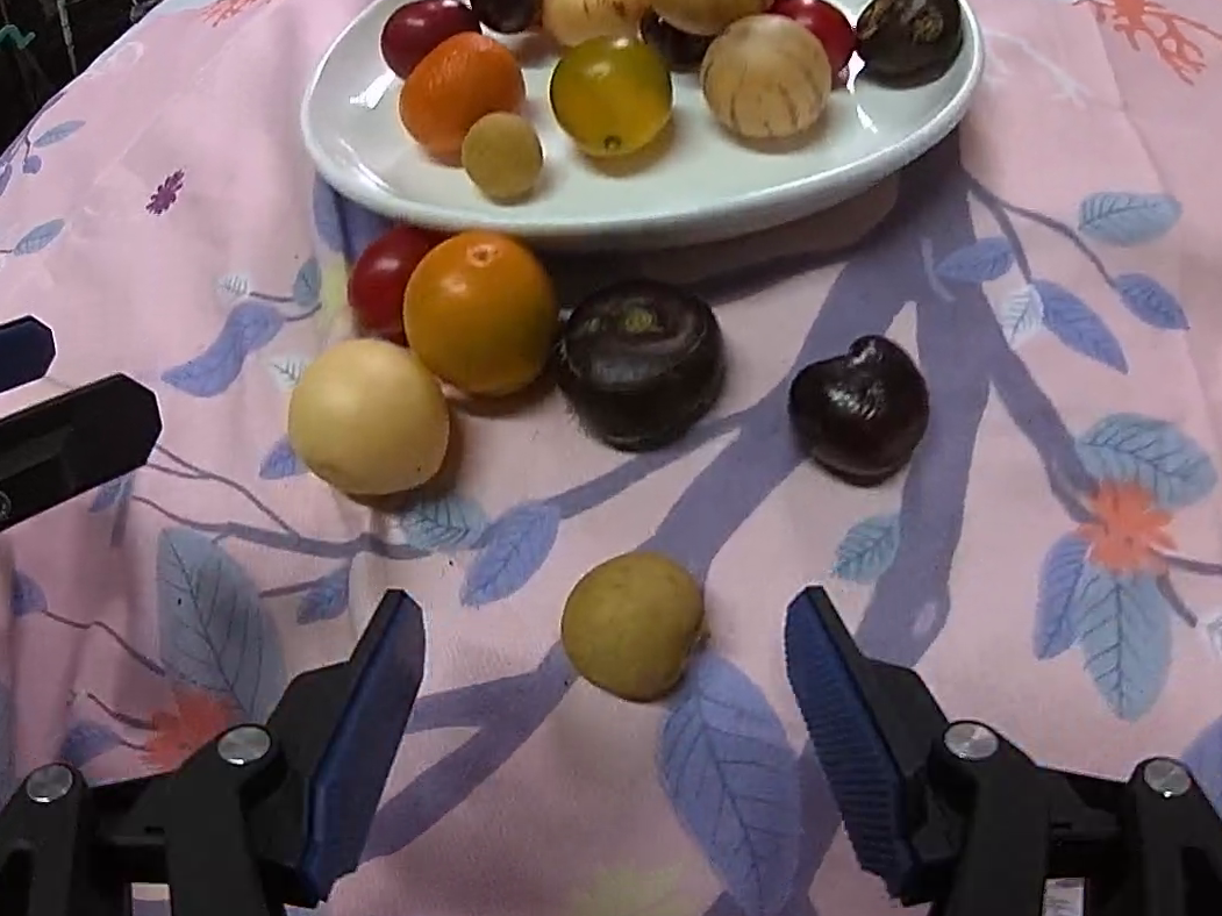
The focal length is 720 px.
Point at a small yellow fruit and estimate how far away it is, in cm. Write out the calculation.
Pixel: (634, 638)
Endpoints: (598, 687), (669, 556)
Size in the image = √((669 − 598)² + (687 − 556)²) = 149 px
Actual size ≈ 2.9 cm
Depth = focal length × actual size / size in the image = 720 × 2.9 / 149 = 14.0 cm
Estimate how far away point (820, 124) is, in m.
0.22
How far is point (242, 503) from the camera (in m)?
0.18
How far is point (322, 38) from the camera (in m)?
0.34
